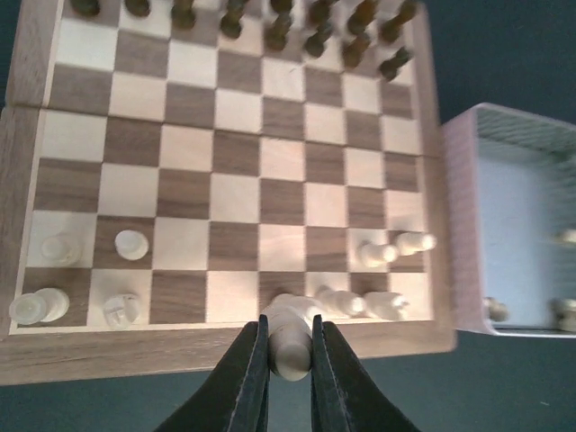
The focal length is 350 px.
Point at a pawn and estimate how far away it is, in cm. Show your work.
Position in the image: (353, 51)
Edges: (345, 65), (363, 32)
Size in the image = √((363 - 345)² + (65 - 32)²) = 38 px
Physical size ≈ 2.5 cm
Depth = focal length × physical size / size in the image = 350 × 2.5 / 38 = 23.0 cm
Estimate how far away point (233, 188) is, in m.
0.220
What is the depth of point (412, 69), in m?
0.284
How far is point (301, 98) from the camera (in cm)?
24.7
